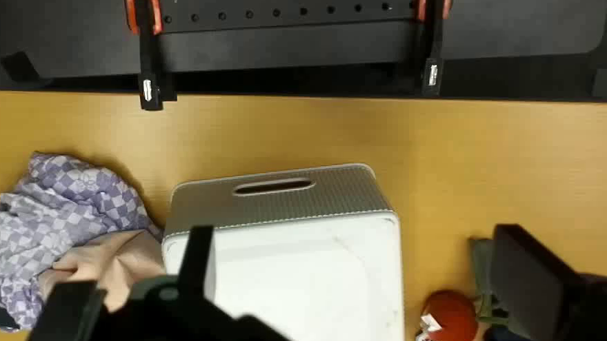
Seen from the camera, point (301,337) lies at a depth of 59.9cm.
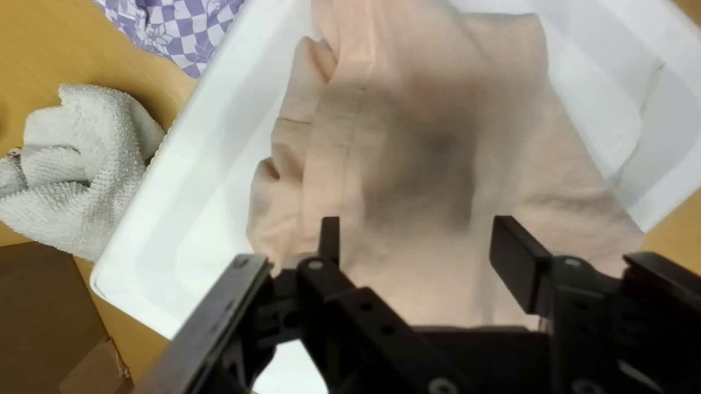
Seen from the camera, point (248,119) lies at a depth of 23.4cm.
